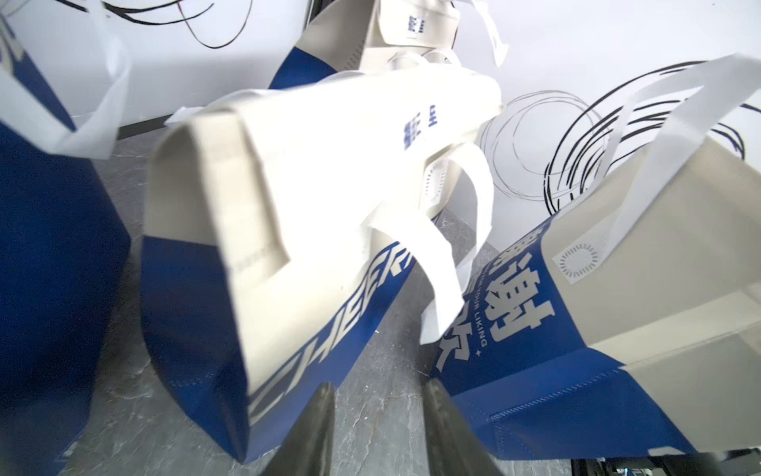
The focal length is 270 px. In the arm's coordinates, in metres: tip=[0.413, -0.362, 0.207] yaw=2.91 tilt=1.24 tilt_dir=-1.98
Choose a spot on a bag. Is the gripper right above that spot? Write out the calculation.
Bag: at (603, 338)
Where the gripper would land: (274, 449)
Offset right in the picture: about 0.166 m
Offset up in the picture: about 0.046 m
Picture right, in the arm's axes = (cos(yaw), sin(yaw)) = (cos(2.91), sin(2.91)) = (-0.973, 0.230)
Picture up, in the arm's axes = (-sin(yaw), cos(yaw)) = (-0.230, -0.973)
Move = offset right * picture right + offset up * picture up = 0.166 * (-0.973, 0.230) + 0.046 * (-0.230, -0.973) = (-0.172, -0.007) m
New position = tip + move = (0.413, -0.362) + (-0.172, -0.007) = (0.241, -0.369) m
Length of the move = sqrt((-0.172)^2 + (-0.007)^2) = 0.172 m
Lined up (within 0.02 m)? 0.172 >= 0.02, so no
